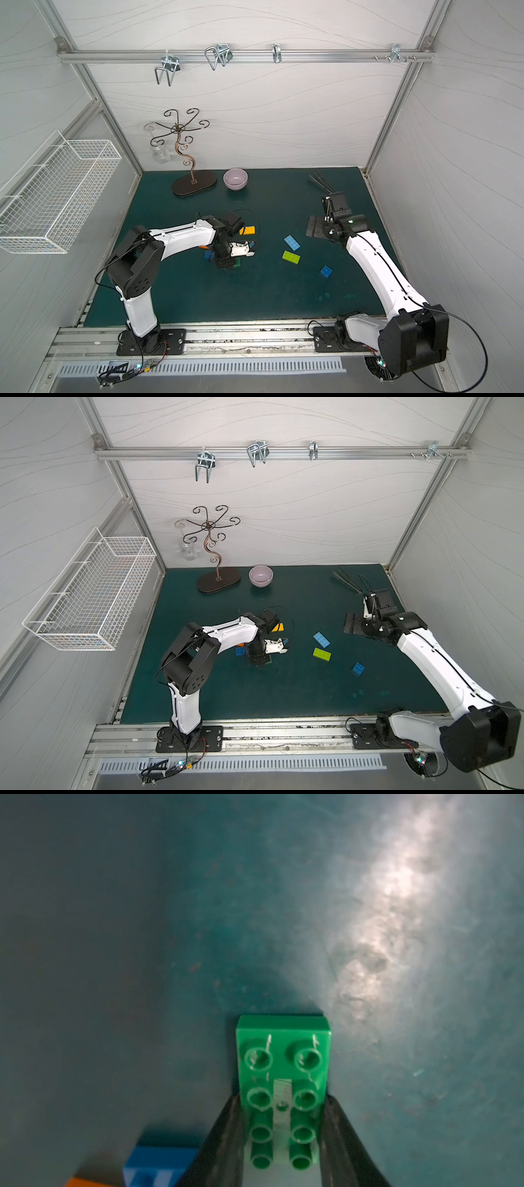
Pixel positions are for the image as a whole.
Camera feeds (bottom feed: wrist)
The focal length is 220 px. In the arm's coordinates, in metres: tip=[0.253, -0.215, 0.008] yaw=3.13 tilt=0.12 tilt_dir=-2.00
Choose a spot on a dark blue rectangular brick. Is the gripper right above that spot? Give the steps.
Dark blue rectangular brick: at (158, 1166)
Spot straight below the gripper: (284, 1110)
Error right in the picture ≈ -0.056 m
Error up in the picture ≈ -0.022 m
Picture right, in the arm's axes = (cos(yaw), sin(yaw)) = (cos(3.13), sin(3.13)) = (-1.000, 0.012)
Picture up, in the arm's axes = (-sin(yaw), cos(yaw)) = (-0.012, -1.000)
Move = error right × picture right + error up × picture up = -0.056 × (-1.000, 0.012) + (-0.022) × (-0.012, -1.000) = (0.056, 0.021) m
Goal = tip + move = (0.253, -0.215) + (0.056, 0.021) = (0.309, -0.194) m
Length of the move = √(0.056² + 0.021²) = 0.060 m
Lined up (within 0.02 m)? 0.060 ≥ 0.02, so no
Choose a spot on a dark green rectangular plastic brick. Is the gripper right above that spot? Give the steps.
Dark green rectangular plastic brick: at (284, 1050)
Spot straight below the gripper: (284, 1110)
Error right in the picture ≈ -0.001 m
Error up in the picture ≈ 0.037 m
Picture right, in the arm's axes = (cos(yaw), sin(yaw)) = (cos(3.13), sin(3.13)) = (-1.000, 0.012)
Picture up, in the arm's axes = (-sin(yaw), cos(yaw)) = (-0.012, -1.000)
Move = error right × picture right + error up × picture up = -0.001 × (-1.000, 0.012) + 0.037 × (-0.012, -1.000) = (0.001, -0.037) m
Goal = tip + move = (0.253, -0.215) + (0.001, -0.037) = (0.254, -0.252) m
Length of the move = √(0.001² + (-0.037)²) = 0.037 m
Lined up (within 0.02 m)? 0.037 ≥ 0.02, so no
